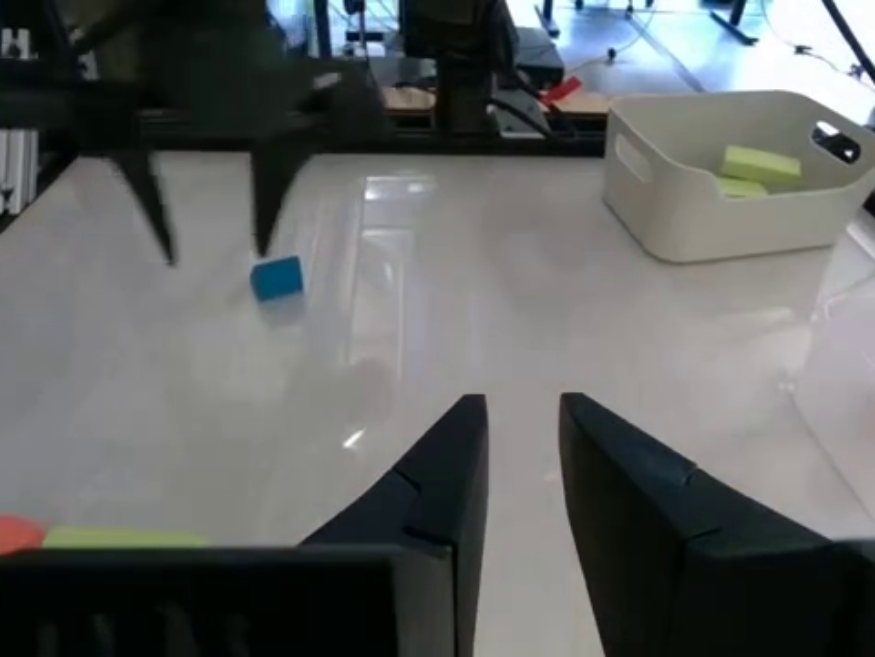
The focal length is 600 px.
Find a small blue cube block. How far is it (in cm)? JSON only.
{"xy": [279, 276], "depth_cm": 39.0}
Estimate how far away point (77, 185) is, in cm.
50.0
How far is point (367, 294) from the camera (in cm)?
40.6
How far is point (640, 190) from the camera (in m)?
0.445
